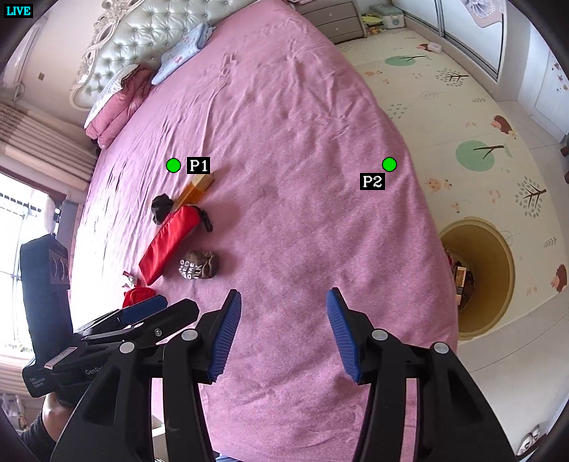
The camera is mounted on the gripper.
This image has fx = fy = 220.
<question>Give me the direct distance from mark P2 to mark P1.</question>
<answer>52.5 centimeters</answer>
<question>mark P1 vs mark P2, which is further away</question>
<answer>mark P1</answer>
